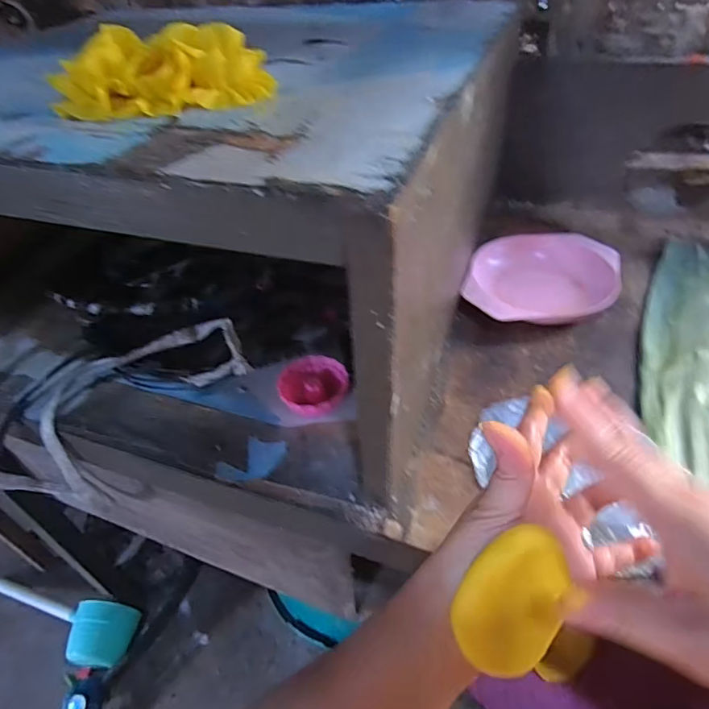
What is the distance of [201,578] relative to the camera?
105.7 cm

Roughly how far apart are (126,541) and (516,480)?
3.395ft

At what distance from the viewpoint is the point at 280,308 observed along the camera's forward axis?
512 mm

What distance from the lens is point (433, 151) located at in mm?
234

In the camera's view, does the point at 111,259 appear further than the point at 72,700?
No

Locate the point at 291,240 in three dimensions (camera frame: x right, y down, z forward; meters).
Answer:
(-0.029, -0.052, 0.216)

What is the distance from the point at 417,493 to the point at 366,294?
0.631ft

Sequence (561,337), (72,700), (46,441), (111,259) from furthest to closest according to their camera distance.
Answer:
(72,700)
(111,259)
(561,337)
(46,441)

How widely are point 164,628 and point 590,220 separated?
1088mm

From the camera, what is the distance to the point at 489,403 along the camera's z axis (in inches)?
16.57

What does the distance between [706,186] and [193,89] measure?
660 millimetres

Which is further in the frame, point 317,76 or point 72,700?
point 72,700

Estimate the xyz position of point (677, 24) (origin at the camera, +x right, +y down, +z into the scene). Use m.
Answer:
(0.443, -0.452, 0.652)

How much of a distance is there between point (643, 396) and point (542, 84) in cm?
43.3

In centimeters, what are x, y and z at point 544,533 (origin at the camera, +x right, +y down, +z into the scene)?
(8.5, 8.0, 21.2)

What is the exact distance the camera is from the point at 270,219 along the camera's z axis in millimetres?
213

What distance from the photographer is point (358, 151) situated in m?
0.232

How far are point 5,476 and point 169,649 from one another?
65.6 cm

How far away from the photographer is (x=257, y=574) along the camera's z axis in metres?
0.581

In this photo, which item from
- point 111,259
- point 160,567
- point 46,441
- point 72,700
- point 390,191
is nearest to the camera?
point 390,191

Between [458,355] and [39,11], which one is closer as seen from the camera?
[458,355]

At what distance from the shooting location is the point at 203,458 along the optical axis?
0.392 meters

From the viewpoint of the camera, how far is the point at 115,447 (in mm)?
411
